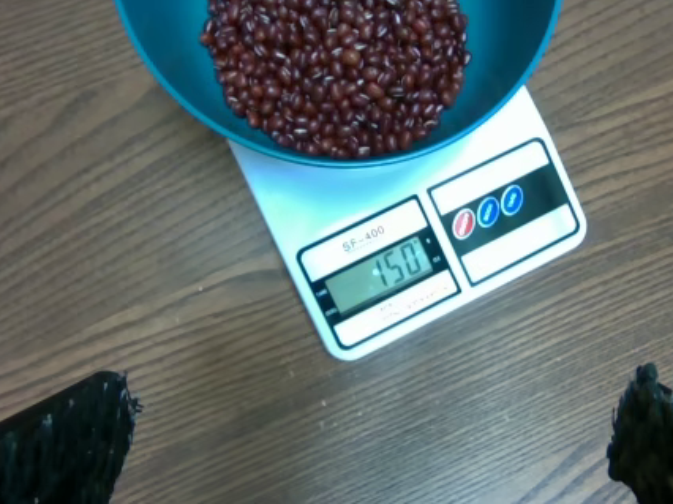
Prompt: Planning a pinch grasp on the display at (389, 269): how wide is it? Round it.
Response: A grasp on the display at (389, 269) requires a jaw opening of about 2 centimeters.

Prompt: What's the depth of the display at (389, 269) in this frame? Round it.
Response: The distance from the camera to the display at (389, 269) is 26 centimeters.

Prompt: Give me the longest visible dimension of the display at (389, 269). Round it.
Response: The longest side of the display at (389, 269) is approximately 5 centimeters.

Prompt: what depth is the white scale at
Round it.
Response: The image puts the white scale at a depth of 26 centimeters.

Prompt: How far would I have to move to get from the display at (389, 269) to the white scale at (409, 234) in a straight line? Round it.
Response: The Euclidean distance from the display at (389, 269) to the white scale at (409, 234) measures 2 centimeters.

